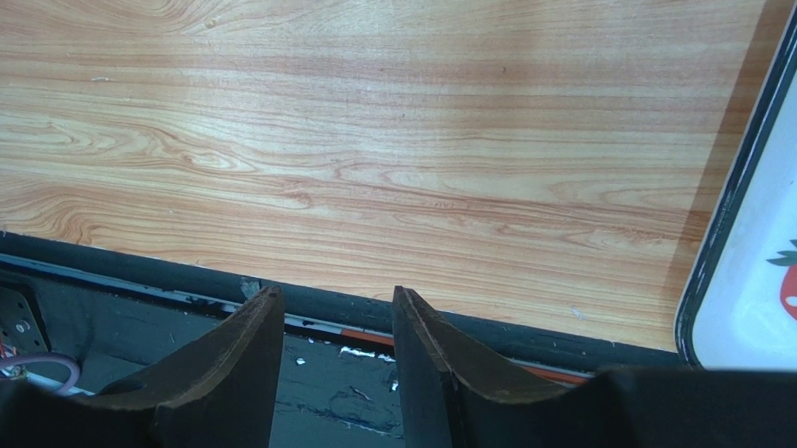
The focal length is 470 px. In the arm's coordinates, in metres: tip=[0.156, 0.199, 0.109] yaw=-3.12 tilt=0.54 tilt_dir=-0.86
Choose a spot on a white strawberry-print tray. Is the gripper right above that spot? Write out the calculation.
White strawberry-print tray: pixel (744, 310)
Going straight down, the gripper lands at: (409, 190)
Gap right in the image ≈ 0.146 m
Gap up in the image ≈ -0.034 m
Image right, in the arm's axes = (cos(yaw), sin(yaw)) = (cos(-3.12), sin(-3.12)) = (-1.000, -0.022)
Image up, in the arm's axes = (-sin(yaw), cos(yaw)) = (0.022, -1.000)
Move = gap right * image right + gap up * image up = 0.146 * (-1.000, -0.022) + (-0.034) * (0.022, -1.000) = (-0.147, 0.031) m
Target = tip + move = (0.156, 0.199) + (-0.147, 0.031) = (0.009, 0.230) m
Length of the move = sqrt((-0.147)^2 + 0.031^2) = 0.150 m
Lined up (within 0.02 m)? 0.150 >= 0.02, so no
